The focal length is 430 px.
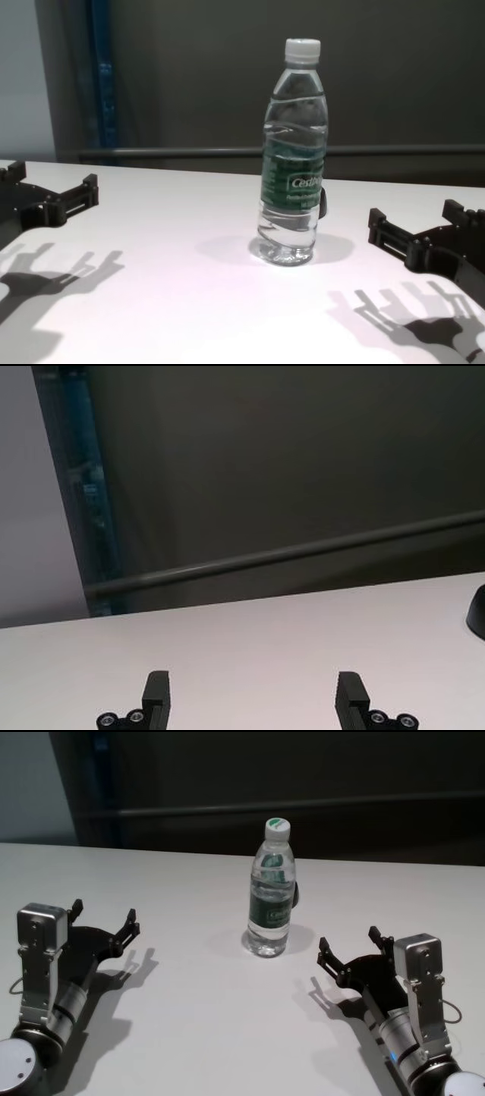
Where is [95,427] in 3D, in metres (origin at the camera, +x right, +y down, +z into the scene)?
(-0.268, -0.218, 0.781)

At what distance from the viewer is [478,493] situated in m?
1.030

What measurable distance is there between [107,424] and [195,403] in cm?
16.5

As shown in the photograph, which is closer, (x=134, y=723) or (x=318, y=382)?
(x=134, y=723)

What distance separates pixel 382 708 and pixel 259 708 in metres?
0.084

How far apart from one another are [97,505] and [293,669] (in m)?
0.609

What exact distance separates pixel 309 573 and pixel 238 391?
0.425 m

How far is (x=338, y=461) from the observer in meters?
0.915

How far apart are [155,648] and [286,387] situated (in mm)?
629

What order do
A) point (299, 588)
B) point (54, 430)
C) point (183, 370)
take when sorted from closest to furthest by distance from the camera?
point (54, 430), point (183, 370), point (299, 588)

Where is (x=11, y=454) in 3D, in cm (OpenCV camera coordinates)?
(-22.4, -9.0, 41.0)

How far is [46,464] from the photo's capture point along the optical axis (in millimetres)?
421

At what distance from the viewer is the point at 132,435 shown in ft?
2.618

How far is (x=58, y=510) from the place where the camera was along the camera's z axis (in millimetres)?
437

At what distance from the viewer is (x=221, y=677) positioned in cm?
33.7

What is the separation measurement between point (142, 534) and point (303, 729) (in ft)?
2.121

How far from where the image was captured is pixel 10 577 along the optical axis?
0.445 metres

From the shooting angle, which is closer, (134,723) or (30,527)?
(134,723)

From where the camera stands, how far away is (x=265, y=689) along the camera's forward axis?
12.54 inches

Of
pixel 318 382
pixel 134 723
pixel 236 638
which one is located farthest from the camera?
pixel 318 382

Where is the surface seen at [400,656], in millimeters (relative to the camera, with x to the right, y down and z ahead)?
(128, 88, 346)

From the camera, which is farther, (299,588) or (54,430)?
(299,588)

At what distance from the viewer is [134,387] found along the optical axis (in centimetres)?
77.4
